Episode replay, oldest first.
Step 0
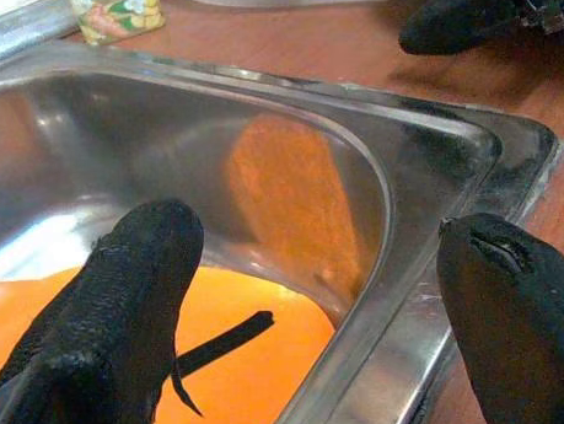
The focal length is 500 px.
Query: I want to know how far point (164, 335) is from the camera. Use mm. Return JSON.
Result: {"result_mm": 83}
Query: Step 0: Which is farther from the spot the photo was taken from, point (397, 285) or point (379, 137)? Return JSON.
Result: {"result": "point (379, 137)"}
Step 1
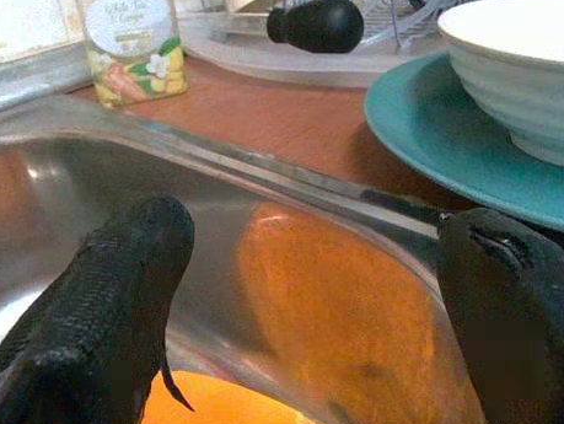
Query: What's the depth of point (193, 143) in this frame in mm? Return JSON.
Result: {"result_mm": 318}
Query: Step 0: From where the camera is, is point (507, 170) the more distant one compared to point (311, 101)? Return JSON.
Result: {"result": false}
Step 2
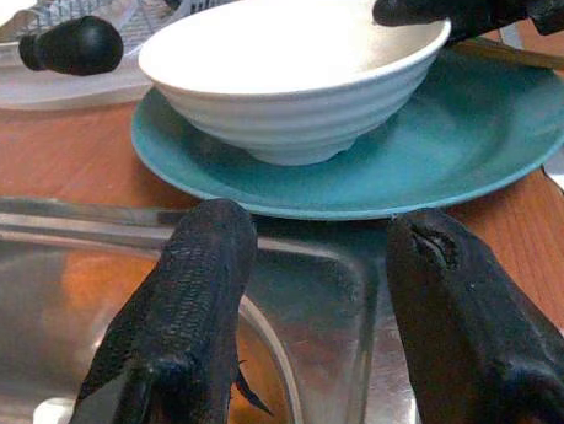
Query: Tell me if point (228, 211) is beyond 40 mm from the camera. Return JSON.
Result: {"result": true}
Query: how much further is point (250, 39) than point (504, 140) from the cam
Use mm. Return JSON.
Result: {"result_mm": 57}
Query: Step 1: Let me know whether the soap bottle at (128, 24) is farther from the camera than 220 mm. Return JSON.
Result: {"result": true}
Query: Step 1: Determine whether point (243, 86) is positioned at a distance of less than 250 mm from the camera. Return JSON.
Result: {"result": false}
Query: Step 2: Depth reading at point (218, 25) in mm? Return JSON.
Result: {"result_mm": 301}
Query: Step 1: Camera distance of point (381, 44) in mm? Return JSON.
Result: {"result_mm": 410}
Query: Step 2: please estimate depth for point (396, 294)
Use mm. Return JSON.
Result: {"result_mm": 97}
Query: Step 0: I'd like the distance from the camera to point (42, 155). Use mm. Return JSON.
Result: {"result_mm": 409}
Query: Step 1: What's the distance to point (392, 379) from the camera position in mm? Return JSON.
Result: {"result_mm": 229}
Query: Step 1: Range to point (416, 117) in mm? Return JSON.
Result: {"result_mm": 274}
